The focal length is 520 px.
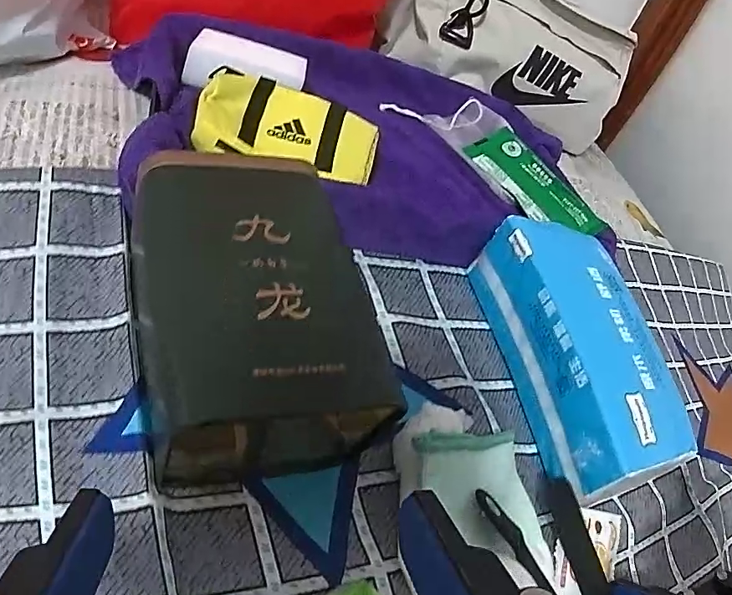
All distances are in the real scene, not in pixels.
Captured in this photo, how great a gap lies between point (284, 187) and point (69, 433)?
130mm

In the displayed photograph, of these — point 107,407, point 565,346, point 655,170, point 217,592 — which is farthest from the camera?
point 655,170

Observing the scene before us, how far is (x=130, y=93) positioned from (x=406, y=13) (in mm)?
270

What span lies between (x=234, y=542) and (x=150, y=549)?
3.3 centimetres

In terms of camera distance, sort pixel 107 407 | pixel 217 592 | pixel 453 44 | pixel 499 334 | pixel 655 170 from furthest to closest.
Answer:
pixel 655 170 → pixel 453 44 → pixel 499 334 → pixel 107 407 → pixel 217 592

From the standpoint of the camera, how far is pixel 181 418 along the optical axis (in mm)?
133

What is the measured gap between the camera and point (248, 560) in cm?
16.7

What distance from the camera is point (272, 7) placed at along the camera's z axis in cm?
37.4

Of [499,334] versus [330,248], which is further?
[499,334]

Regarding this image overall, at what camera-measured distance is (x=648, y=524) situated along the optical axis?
266 millimetres

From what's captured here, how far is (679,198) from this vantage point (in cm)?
69.9

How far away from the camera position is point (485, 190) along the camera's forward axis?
0.389 meters

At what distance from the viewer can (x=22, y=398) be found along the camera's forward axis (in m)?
0.163

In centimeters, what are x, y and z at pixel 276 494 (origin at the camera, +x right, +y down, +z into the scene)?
(-3.4, 7.8, 19.0)

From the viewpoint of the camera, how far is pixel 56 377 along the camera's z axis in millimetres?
175

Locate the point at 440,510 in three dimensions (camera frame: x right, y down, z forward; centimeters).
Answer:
(1.7, 4.4, 10.3)

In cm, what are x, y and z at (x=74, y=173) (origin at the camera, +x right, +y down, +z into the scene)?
(-14.4, -6.8, 22.8)

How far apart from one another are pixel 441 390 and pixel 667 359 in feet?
0.883

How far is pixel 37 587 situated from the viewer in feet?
0.200

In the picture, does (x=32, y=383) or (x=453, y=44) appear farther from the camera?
(x=453, y=44)

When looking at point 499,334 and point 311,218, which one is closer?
point 311,218

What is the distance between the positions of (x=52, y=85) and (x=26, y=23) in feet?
0.173

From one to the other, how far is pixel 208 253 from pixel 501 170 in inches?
12.11
